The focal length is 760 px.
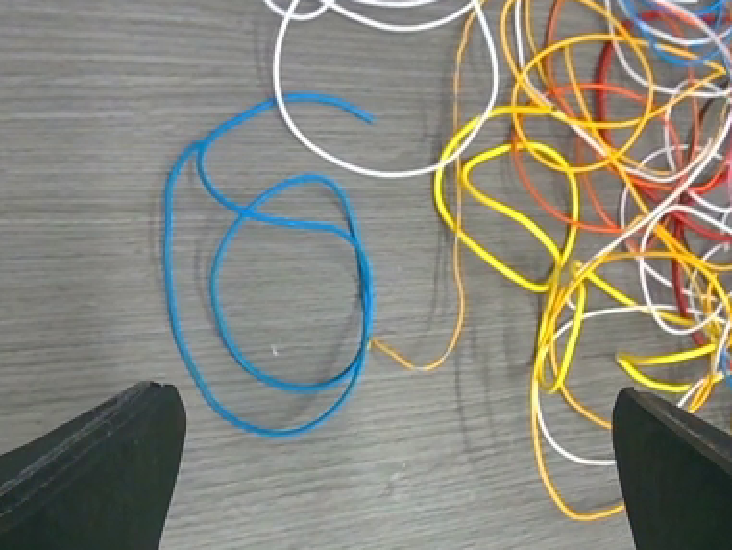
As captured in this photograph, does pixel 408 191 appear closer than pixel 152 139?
No

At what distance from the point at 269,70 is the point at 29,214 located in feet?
0.34

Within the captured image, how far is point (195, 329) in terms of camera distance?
276 millimetres

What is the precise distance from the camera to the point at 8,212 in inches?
10.24

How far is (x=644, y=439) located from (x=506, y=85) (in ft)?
0.77

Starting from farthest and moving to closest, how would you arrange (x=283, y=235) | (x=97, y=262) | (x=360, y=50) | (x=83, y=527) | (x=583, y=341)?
(x=583, y=341) > (x=360, y=50) > (x=283, y=235) > (x=97, y=262) > (x=83, y=527)

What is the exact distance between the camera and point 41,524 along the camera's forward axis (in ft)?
0.31

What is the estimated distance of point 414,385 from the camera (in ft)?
0.99

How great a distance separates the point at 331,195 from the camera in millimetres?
300

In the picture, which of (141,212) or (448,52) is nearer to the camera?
(141,212)

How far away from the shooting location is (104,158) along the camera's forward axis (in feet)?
0.89

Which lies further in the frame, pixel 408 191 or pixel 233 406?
pixel 408 191

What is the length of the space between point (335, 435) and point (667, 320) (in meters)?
0.17

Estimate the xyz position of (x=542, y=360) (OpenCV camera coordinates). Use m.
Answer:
(0.077, 0.037, 0.323)

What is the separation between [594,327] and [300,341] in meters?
0.14

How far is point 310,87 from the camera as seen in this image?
0.30 m

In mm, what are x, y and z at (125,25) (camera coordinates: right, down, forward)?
(-86, -89, 280)

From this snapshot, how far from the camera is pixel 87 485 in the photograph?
0.350 ft

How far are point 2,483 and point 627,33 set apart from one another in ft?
1.13

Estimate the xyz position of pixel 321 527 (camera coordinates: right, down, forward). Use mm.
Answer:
(-17, 96, 284)

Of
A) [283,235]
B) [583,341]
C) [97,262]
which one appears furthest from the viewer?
[583,341]

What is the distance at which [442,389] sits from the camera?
1.009 feet

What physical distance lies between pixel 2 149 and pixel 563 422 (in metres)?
0.24
